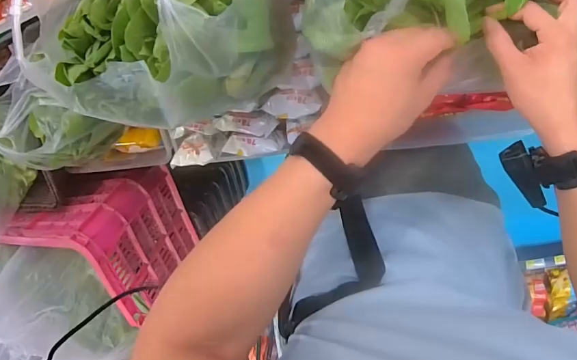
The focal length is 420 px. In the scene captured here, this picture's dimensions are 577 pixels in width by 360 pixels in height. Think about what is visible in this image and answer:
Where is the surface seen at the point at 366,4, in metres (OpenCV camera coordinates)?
(0.070, -0.169, 0.378)

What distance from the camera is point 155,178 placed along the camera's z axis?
0.873m

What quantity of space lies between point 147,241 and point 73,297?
21.0 cm

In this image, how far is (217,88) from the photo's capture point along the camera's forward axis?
0.422m

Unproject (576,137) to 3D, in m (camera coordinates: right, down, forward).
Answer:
(0.258, -0.034, 0.315)

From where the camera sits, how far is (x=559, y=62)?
12.02 inches

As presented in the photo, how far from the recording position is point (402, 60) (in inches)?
13.33

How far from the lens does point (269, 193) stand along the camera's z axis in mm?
365

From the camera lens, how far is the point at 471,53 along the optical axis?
0.374 meters

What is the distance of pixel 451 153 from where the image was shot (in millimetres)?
588

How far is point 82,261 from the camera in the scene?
798 millimetres

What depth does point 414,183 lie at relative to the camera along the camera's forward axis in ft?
1.909

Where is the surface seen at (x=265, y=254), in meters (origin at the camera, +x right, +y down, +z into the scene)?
(-0.021, 0.062, 0.354)
